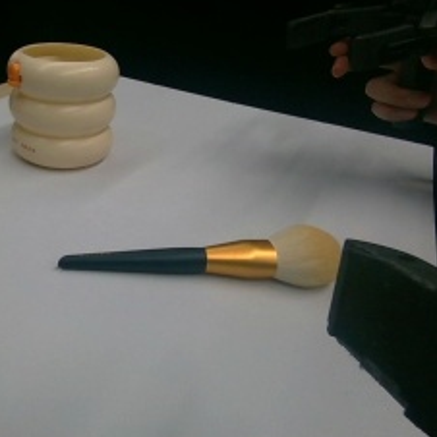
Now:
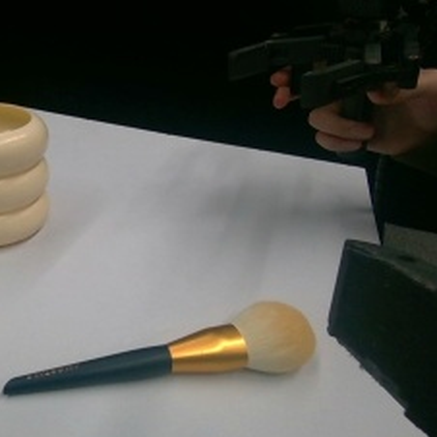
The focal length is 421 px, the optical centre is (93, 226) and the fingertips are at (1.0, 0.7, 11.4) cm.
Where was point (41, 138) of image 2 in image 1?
[112, 73]
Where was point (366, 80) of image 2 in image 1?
[418, 43]
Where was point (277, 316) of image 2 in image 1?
[310, 235]
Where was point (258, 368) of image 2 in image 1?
[285, 279]
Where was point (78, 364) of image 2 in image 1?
[124, 252]
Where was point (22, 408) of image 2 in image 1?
[71, 281]
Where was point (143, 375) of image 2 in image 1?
[179, 270]
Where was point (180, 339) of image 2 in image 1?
[218, 245]
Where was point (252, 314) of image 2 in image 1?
[287, 232]
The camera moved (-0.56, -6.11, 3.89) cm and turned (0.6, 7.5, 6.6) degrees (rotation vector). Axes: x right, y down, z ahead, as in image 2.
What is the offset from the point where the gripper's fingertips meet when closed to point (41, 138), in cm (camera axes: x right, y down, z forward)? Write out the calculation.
Same point in image 1: (112, 73)
Lens distortion: small
With the camera's turn undone = (112, 73) rotated by (-0.6, -7.5, -6.6) degrees = (39, 79)
Disparity in y = 79 - 138 = -59 px
Pixels from centre = 79 - 226 = -147 px
Depth = (focal length * move down - pixels from centre * move ahead) / disparity = (421 * (-6.11) - (-147) * 3.89) / (-59) = (-2572.31 - (-571.83)) / (-59) = -2000.48 / (-59) = 33.9 cm
Right of the camera = (x - centre x) * depth / focal length = (41 - 93) * 33.9 / 421 = -4.2 cm
Down from the camera = (y - centre y) * depth / focal length = (138 - 226) * 33.9 / 421 = -7.1 cm
Offset = (right, down, depth) - fingertips = (-4.2, -7.1, 33.9) - (1.0, 0.7, 11.4) = (-5.2, -7.8, 22.5) cm
Would the fingertips close on that exact spot? no
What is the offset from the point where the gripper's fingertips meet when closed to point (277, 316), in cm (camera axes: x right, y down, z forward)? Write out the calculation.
Same point in image 1: (310, 235)
Lens distortion: small
With the camera's turn undone = (310, 235) rotated by (-0.6, -7.5, -6.6) degrees = (244, 218)
Disparity in y = 218 - 316 = -98 px
Pixels from centre = 218 - 226 = -8 px
Depth = (focal length * move down - pixels from centre * move ahead) / disparity = (421 * (-6.11) - (-8) * 3.89) / (-98) = (-2572.31 - (-31.12)) / (-98) = -2541.19 / (-98) = 25.9 cm
Right of the camera = (x - centre x) * depth / focal length = (277 - 93) * 25.9 / 421 = 11.3 cm
Down from the camera = (y - centre y) * depth / focal length = (316 - 226) * 25.9 / 421 = 5.5 cm
Offset = (right, down, depth) - fingertips = (11.3, 5.5, 25.9) - (1.0, 0.7, 11.4) = (10.3, 4.8, 14.5) cm
Would the fingertips close on that exact spot? no
